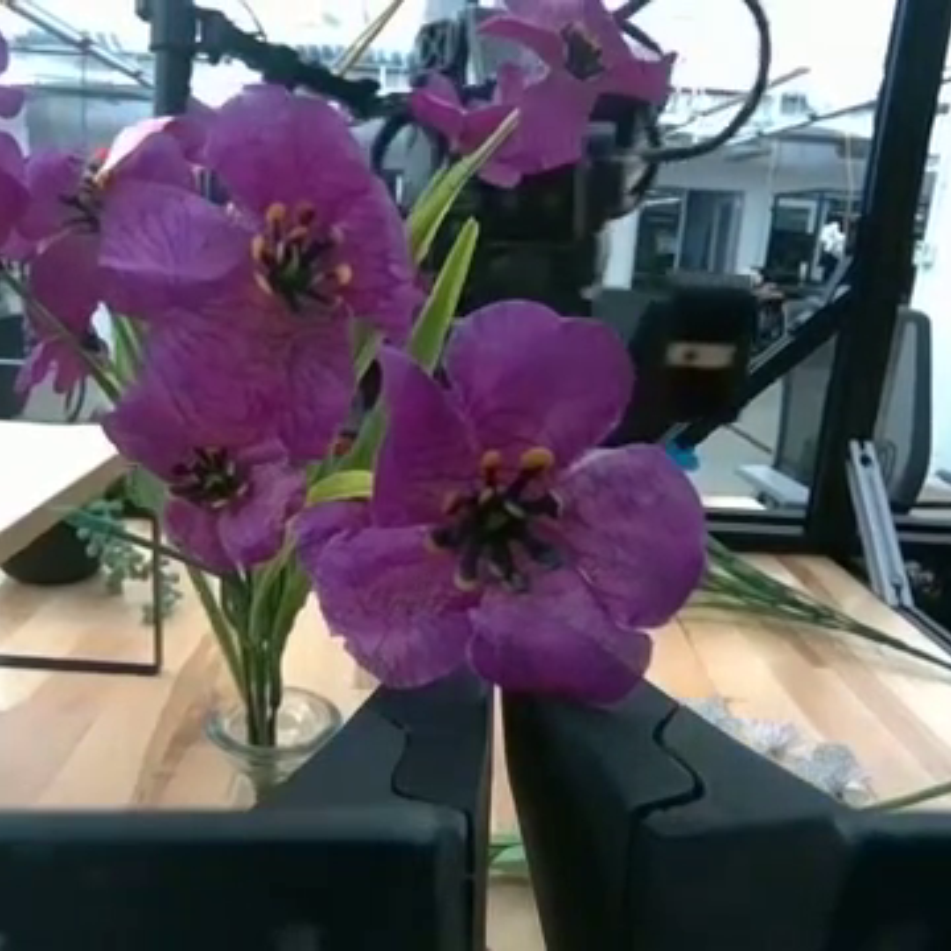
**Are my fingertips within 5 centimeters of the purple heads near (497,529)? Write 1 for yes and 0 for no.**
1

